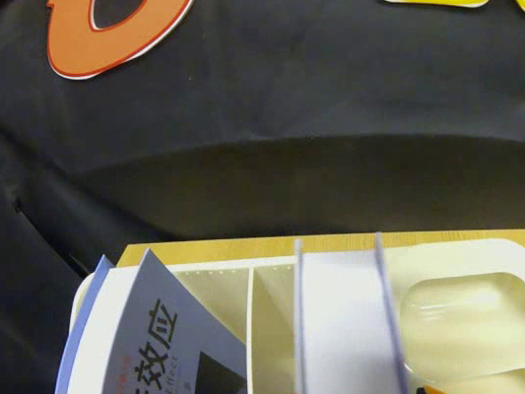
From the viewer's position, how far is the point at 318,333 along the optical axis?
0.133 m

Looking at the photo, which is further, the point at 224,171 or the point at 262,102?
the point at 224,171

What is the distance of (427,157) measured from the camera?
334mm

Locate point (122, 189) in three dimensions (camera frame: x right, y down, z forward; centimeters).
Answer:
(-24.9, -2.7, 51.1)

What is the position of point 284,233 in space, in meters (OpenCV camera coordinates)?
(0.034, 0.062, 0.473)

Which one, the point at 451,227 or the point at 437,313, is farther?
the point at 451,227

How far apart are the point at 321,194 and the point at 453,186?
0.577ft

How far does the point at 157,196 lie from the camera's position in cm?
49.3

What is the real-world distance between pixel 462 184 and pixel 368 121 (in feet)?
0.506

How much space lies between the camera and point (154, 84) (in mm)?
392

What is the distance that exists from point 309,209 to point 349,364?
0.328 metres

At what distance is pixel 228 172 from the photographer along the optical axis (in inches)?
16.85

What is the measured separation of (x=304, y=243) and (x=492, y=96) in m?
0.342

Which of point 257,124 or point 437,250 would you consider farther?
point 257,124

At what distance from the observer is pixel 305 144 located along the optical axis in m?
0.376

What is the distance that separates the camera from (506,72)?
24.6 cm

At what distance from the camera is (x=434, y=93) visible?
0.970ft
